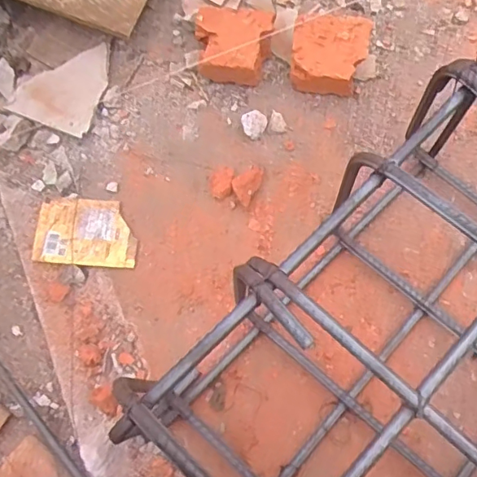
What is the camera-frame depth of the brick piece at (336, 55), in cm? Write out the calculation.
Edge pixels: (291, 55), (368, 55)
True size parallel to the image plane ≈ 8.7 cm
Size in pixels = 368 − 291 = 77 px
Focal length ≈ 530 px
Distance from the camera = focal length × true size / size in pixels = 530 × 8.7 / 77 = 59.9 cm
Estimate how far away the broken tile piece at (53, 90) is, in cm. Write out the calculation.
Edge pixels: (105, 42), (66, 134)
True size parallel to the image plane ≈ 11.3 cm
Size in pixels = √((105 − 66)² + (134 − 42)²) = 100 px
Distance from the camera = focal length × true size / size in pixels = 530 × 11.3 / 100 = 59.9 cm
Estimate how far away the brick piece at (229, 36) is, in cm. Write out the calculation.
Edge pixels: (194, 29), (272, 29)
True size parallel to the image plane ≈ 8.9 cm
Size in pixels = 272 − 194 = 78 px
Distance from the camera = focal length × true size / size in pixels = 530 × 8.9 / 78 = 60.5 cm
